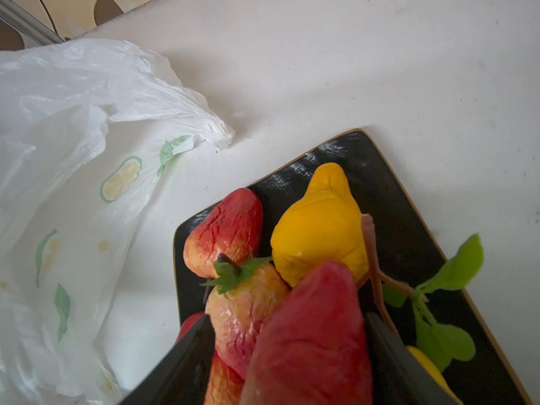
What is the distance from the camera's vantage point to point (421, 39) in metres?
0.20

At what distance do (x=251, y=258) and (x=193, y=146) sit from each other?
0.565 feet

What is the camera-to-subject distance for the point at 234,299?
135mm

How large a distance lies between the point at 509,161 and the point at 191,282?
0.26 m

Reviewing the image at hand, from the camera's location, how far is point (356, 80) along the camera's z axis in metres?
0.22

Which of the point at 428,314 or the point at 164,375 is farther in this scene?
the point at 428,314

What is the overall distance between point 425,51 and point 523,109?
0.09 m

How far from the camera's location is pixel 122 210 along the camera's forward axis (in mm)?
300

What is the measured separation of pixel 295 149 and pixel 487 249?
161mm

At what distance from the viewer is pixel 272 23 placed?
29.7cm

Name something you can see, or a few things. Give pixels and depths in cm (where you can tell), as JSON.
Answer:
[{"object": "black tray", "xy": [360, 154], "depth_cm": 17.8}, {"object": "dark red fruit", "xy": [307, 344]}]

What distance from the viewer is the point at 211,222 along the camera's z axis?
0.592ft

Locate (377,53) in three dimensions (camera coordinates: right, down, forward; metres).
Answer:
(0.107, -0.138, 0.219)

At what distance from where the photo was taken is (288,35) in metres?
0.28

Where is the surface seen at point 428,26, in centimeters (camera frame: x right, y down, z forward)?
(15.1, -15.6, 20.7)

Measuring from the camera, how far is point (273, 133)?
23.7 cm

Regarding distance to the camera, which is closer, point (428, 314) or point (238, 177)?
point (428, 314)

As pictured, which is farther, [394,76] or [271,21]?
[271,21]
